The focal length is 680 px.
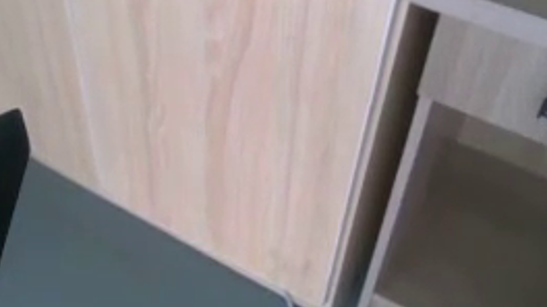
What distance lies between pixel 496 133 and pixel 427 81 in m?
0.516

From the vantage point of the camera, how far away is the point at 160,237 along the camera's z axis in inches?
46.51

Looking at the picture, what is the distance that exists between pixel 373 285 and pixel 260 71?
1.285 ft

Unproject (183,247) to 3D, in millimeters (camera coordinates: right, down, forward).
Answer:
(-156, 167, 1174)

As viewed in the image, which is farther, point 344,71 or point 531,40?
point 344,71

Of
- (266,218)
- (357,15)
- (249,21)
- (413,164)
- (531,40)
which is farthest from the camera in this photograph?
(266,218)

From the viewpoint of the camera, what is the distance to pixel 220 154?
3.030 feet

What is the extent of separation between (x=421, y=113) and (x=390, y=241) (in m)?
0.256

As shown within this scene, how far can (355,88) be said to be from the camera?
0.738 m

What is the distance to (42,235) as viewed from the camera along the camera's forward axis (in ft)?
3.817

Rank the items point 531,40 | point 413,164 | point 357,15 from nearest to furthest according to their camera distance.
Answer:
point 531,40 < point 357,15 < point 413,164

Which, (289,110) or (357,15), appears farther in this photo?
(289,110)

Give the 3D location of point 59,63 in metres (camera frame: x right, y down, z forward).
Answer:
(-0.309, -0.128, 0.965)

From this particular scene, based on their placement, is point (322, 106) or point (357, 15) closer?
point (357, 15)

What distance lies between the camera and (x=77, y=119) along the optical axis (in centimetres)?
104.2

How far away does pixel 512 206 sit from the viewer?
3.736 ft

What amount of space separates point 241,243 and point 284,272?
7.9cm

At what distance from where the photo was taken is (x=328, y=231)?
3.002 feet

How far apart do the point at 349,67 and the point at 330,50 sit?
2.6 cm

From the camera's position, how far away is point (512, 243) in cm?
109.6

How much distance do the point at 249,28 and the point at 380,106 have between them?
16.7cm

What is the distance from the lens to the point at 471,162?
46.86 inches

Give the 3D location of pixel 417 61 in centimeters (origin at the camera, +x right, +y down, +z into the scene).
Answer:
(15.7, -9.9, 75.4)
